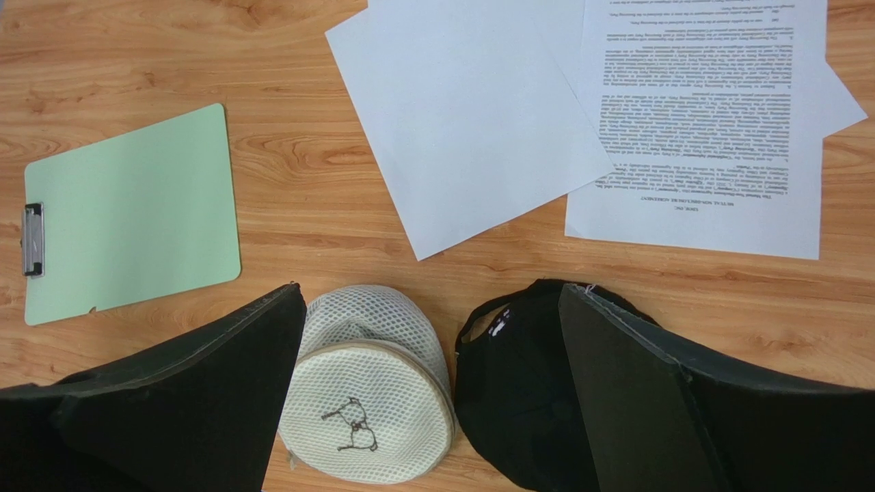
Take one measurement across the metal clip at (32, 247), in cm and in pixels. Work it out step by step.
Physical size ≈ 9.7 cm
Edges: (32, 203), (32, 277)
Apparent size = 277 − 203 = 74 px
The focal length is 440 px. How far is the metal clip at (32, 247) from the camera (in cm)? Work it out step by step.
Depth = focal length × physical size / apparent size = 440 × 9.7 / 74 = 57.7 cm
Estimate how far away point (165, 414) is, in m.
0.074
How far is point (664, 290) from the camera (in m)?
0.397
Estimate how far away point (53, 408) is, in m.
0.053
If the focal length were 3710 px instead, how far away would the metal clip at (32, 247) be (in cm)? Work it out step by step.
Depth = focal length × physical size / apparent size = 3710 × 9.7 / 74 = 486.3 cm
